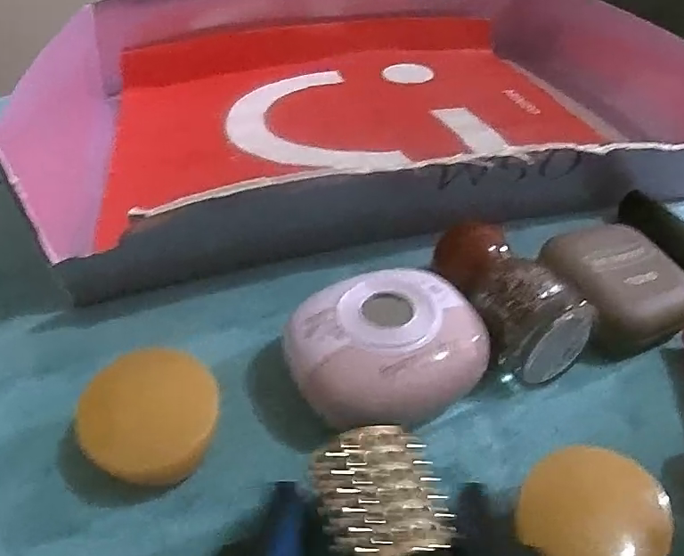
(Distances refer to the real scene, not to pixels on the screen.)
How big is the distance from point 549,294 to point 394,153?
0.13 meters

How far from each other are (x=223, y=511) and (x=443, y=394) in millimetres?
60

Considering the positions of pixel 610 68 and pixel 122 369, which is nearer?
pixel 122 369

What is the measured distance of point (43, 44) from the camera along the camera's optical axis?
1075 mm

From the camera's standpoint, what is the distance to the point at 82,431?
0.390 ft

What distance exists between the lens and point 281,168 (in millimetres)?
238

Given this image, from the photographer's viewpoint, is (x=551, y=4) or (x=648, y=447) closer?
(x=648, y=447)

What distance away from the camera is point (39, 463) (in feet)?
0.42

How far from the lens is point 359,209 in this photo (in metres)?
0.17

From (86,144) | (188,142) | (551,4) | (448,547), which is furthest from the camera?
(551,4)

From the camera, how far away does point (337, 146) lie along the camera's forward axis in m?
0.26

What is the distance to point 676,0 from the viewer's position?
1.05 metres

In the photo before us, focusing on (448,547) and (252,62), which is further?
(252,62)

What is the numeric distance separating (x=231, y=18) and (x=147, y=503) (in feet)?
0.99

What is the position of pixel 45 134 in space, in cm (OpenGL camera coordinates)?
(-11.0, 5.7, -17.9)

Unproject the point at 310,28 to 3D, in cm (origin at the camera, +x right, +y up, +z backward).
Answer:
(-2.2, 16.4, -33.4)

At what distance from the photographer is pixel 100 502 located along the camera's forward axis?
12.0 centimetres

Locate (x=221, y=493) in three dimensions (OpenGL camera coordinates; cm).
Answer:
(-3.0, -5.1, -12.3)

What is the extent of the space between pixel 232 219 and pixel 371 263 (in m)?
0.05

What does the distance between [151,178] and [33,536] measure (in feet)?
0.53

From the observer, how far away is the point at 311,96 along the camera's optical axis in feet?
1.01

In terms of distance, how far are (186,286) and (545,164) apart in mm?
130

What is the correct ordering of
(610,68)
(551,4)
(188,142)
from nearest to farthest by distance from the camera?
1. (188,142)
2. (610,68)
3. (551,4)
